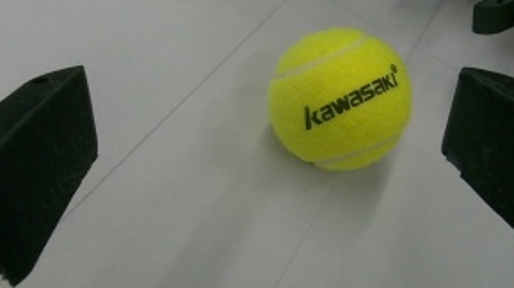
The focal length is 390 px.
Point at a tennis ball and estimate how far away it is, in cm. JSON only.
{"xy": [340, 95], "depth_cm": 15.6}
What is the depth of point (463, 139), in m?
0.087
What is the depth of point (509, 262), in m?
0.190
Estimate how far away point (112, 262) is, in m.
0.162
